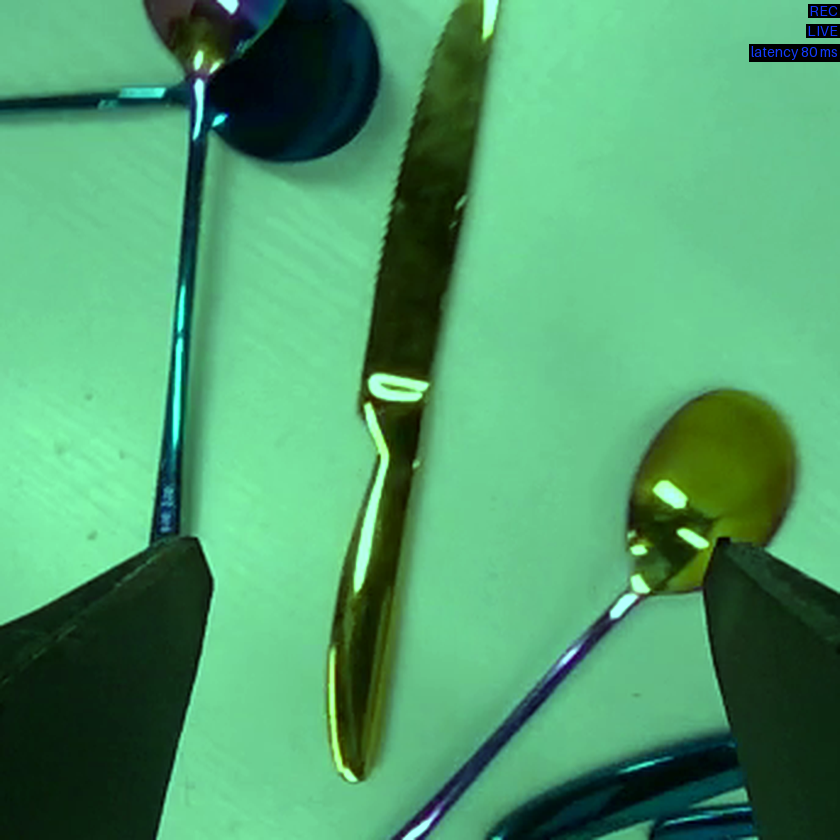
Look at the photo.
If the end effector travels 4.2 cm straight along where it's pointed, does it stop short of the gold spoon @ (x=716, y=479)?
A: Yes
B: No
A: Yes
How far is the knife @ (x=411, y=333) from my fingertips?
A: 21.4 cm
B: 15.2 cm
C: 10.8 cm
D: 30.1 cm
C: 10.8 cm
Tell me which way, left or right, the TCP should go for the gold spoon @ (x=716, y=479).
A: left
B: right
B: right
